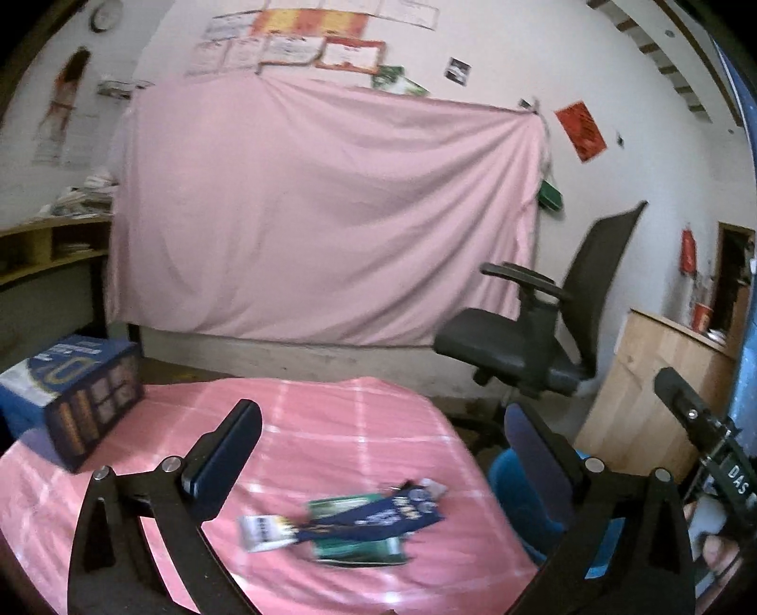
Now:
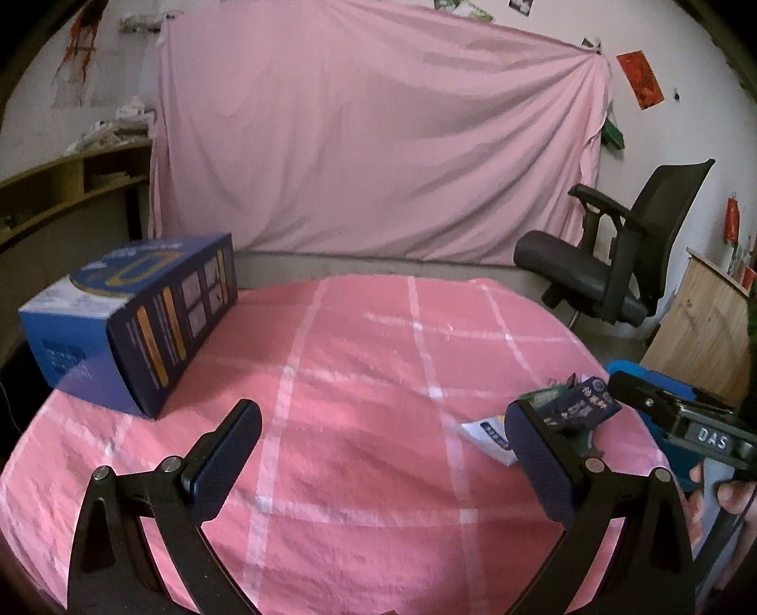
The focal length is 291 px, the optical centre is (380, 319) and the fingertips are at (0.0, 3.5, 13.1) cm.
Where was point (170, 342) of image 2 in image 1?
[85, 426]
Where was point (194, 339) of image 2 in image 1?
[104, 425]
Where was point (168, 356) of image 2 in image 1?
[84, 435]
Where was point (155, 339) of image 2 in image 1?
[75, 423]
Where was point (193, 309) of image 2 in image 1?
[102, 404]
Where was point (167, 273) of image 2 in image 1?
[83, 377]
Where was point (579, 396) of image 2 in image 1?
[387, 506]
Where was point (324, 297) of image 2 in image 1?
[203, 400]
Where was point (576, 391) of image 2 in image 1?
[385, 501]
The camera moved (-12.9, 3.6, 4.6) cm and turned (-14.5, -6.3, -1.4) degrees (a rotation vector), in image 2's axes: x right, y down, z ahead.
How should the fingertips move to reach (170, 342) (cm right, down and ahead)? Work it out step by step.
In image 1: (85, 426)
Lens distortion: too large to triangulate
Estimated depth ≈ 15.8 cm
Right of the camera ≈ -14.1 cm
Down from the camera ≈ 1.6 cm
Offset = (right, down, depth) − fingertips = (-14.1, 1.6, 15.8) − (0.0, 3.5, 13.1) = (-14.1, -1.9, 2.7) cm
Between the fingers? no
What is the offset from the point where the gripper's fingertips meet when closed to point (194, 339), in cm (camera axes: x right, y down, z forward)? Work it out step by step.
In image 1: (104, 425)
Lens distortion: too large to triangulate
Estimated depth ≈ 19.2 cm
Right of the camera ≈ -14.4 cm
Down from the camera ≈ 1.6 cm
Offset = (right, down, depth) − fingertips = (-14.4, 1.6, 19.2) − (0.0, 3.5, 13.1) = (-14.4, -1.9, 6.1) cm
Between the fingers? no
